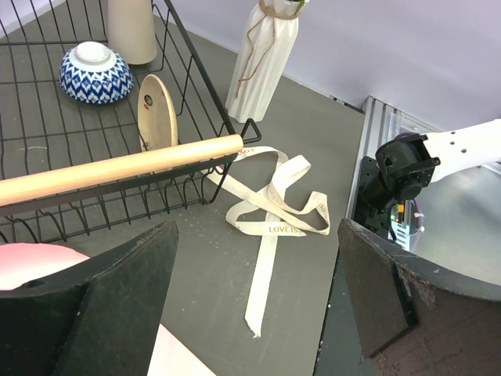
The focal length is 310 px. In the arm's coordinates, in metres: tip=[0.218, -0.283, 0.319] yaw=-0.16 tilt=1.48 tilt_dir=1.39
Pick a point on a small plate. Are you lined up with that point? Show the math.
Small plate: at (157, 123)
Where the gripper would land if it went straight down: (201, 333)
Gap right in the image ≈ -0.102 m
Gap up in the image ≈ 0.275 m
Image right, in the arm's axes = (cos(yaw), sin(yaw)) = (cos(-0.16), sin(-0.16)) = (0.987, -0.159)
Image up, in the arm's axes = (-sin(yaw), cos(yaw)) = (0.159, 0.987)
Move = gap right · image right + gap up · image up = -0.102 · (0.987, -0.159) + 0.275 · (0.159, 0.987) = (-0.057, 0.288) m
Goal = tip + move = (0.218, -0.283) + (-0.057, 0.288) = (0.161, 0.005) m
Length of the move = √((-0.057)² + 0.288²) = 0.294 m
Lined up (within 0.02 m)? 0.294 ≥ 0.02, so no
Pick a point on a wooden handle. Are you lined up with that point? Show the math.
Wooden handle: at (16, 189)
Where the gripper would land if it went straight down: (201, 333)
Gap right in the image ≈ -0.163 m
Gap up in the image ≈ 0.058 m
Image right, in the arm's axes = (cos(yaw), sin(yaw)) = (cos(-0.16), sin(-0.16)) = (0.987, -0.159)
Image up, in the arm's axes = (-sin(yaw), cos(yaw)) = (0.159, 0.987)
Move = gap right · image right + gap up · image up = -0.163 · (0.987, -0.159) + 0.058 · (0.159, 0.987) = (-0.152, 0.083) m
Goal = tip + move = (0.218, -0.283) + (-0.152, 0.083) = (0.066, -0.200) m
Length of the move = √((-0.152)² + 0.083²) = 0.173 m
Lined up (within 0.02 m)? 0.173 ≥ 0.02, so no
